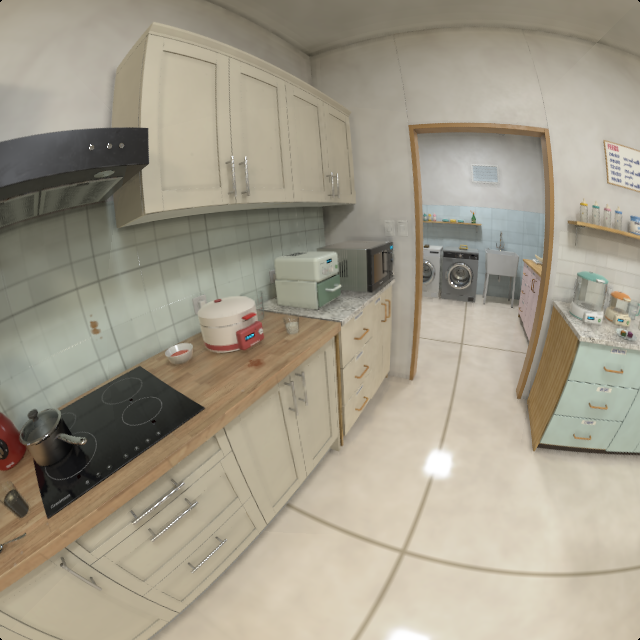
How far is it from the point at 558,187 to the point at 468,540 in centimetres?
218.3

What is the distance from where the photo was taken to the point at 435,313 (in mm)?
3739

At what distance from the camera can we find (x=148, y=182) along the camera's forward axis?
66.3 cm

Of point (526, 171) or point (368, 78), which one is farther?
point (526, 171)

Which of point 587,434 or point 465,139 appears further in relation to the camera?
point 465,139

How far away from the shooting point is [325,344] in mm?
1274

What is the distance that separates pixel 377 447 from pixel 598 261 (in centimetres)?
206.3

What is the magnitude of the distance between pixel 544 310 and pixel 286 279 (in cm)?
182.3

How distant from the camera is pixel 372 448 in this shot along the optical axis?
1627mm

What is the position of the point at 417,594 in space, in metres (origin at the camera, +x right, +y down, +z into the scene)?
(0.427, 1.201, 0.696)

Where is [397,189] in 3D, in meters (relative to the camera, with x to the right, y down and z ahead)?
(0.573, -0.965, 1.799)

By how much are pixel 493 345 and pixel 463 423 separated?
1.442 metres

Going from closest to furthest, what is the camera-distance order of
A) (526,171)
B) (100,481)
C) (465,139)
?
(100,481) < (526,171) < (465,139)

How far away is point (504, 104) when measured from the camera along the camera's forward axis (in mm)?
1130

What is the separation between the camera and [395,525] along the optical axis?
1.080m

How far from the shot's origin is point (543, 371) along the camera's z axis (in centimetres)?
148.6

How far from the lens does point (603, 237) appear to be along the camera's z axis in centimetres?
107.7

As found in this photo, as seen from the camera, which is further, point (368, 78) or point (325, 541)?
point (368, 78)

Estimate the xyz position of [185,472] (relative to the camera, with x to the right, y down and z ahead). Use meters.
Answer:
(-0.397, 0.451, 0.648)

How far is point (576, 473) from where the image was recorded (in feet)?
3.225

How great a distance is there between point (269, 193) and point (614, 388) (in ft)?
7.206

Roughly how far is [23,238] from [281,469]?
141.6cm

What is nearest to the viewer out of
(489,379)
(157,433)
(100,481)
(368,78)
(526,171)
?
(100,481)
